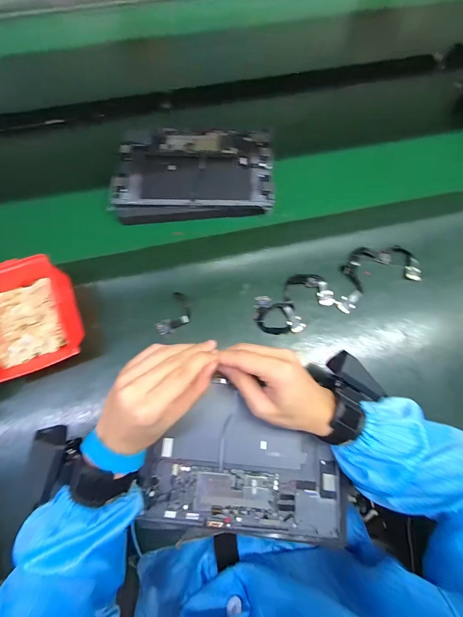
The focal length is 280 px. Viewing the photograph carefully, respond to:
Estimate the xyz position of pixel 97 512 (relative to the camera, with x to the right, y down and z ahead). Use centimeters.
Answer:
(-12.6, 19.1, 26.7)

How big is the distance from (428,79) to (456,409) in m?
0.702

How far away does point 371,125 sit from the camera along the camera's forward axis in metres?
0.687

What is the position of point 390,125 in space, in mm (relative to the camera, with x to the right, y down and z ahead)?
(368, -426, 659)

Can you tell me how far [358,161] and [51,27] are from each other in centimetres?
79.4

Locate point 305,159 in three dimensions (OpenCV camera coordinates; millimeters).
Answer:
(210, -424, 806)

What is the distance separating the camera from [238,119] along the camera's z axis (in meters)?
0.781

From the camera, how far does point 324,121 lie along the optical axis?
0.736 m

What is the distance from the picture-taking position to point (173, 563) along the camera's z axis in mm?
418

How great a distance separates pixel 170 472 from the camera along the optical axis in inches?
13.02

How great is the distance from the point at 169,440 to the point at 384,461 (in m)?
0.234

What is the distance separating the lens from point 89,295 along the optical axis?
419 mm

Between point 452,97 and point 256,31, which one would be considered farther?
point 256,31

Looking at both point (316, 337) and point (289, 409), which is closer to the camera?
point (289, 409)

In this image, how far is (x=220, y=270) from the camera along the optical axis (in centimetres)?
42.7

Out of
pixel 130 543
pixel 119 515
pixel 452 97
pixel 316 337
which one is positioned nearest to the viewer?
pixel 119 515

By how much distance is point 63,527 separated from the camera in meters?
0.252

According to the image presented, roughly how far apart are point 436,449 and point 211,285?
0.332 metres

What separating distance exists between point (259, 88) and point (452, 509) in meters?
0.893

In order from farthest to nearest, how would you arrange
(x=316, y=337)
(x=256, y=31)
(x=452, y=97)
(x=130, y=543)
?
(x=256, y=31) > (x=452, y=97) > (x=316, y=337) > (x=130, y=543)

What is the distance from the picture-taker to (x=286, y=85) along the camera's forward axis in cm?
71.1

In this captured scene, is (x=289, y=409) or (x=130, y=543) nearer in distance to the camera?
(x=289, y=409)

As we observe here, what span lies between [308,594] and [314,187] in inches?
33.82
